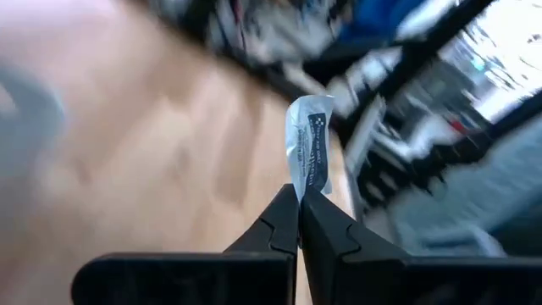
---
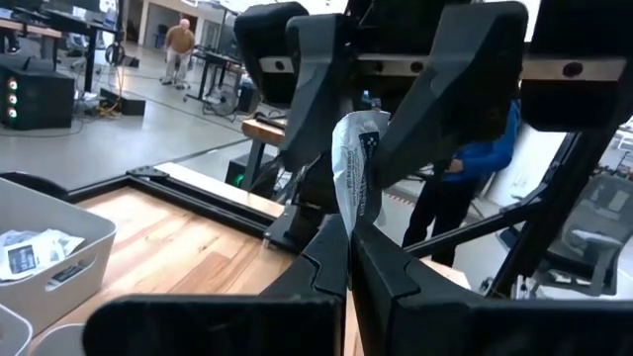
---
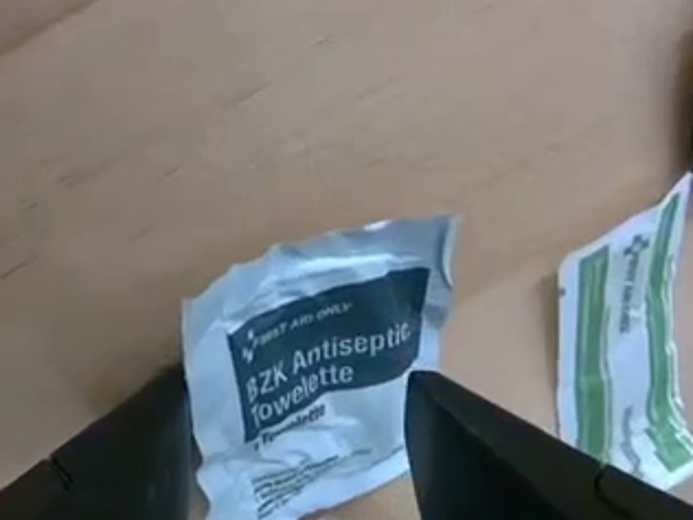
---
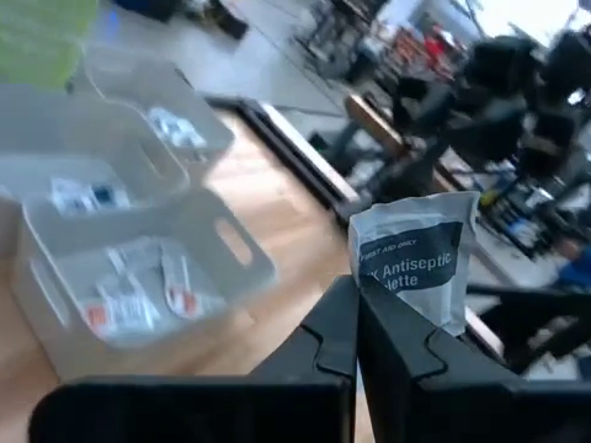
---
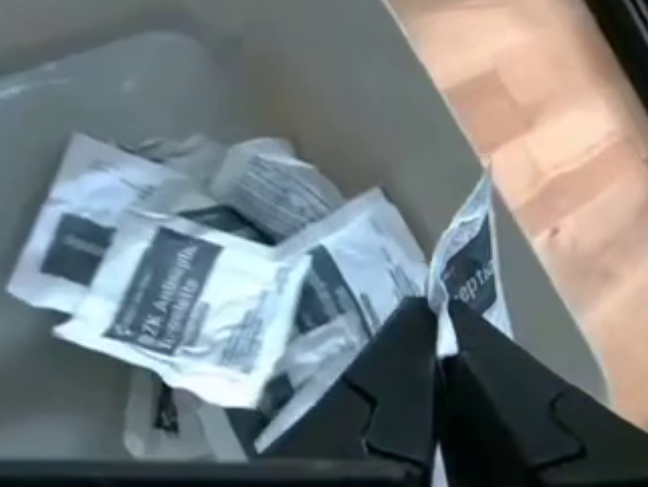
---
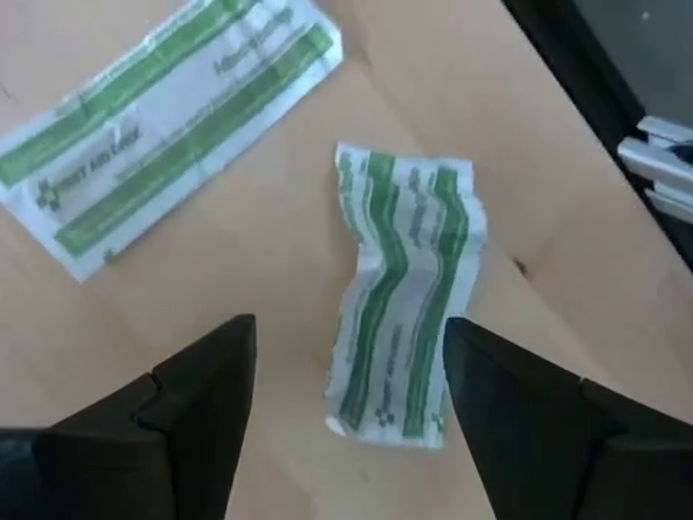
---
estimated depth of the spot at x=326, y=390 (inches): 4.8
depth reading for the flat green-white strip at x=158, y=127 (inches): 4.2
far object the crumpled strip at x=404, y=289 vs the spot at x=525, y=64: spot at x=525, y=64
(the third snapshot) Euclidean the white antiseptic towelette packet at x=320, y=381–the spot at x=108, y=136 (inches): 1.8
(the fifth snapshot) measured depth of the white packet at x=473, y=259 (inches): 4.7
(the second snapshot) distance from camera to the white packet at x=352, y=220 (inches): 3.7
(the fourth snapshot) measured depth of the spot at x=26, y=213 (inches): 11.2
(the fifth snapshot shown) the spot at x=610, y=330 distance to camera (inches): 12.1
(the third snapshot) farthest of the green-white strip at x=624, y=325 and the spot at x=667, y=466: spot at x=667, y=466
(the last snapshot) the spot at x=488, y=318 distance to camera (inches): 5.5
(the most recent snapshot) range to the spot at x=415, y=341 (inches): 5.0
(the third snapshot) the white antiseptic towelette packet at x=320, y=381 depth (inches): 3.9
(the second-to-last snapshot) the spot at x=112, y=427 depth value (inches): 7.7
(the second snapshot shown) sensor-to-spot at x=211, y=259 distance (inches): 19.9
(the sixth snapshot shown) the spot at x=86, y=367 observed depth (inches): 4.0
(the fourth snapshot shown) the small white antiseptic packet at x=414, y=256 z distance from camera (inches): 4.3
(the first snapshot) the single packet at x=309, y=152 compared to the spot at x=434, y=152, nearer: single packet at x=309, y=152
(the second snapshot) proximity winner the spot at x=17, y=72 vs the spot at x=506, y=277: spot at x=506, y=277
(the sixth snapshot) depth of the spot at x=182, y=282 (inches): 4.3
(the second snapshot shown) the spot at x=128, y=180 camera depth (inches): 25.1
